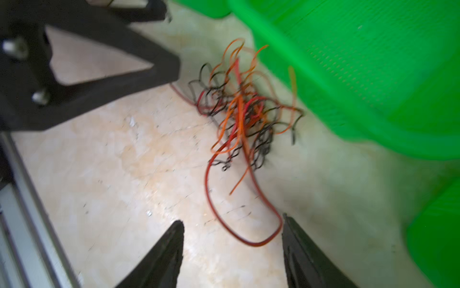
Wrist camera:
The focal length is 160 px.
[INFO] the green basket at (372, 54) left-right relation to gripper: Right
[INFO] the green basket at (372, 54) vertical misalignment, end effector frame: 9 centimetres up
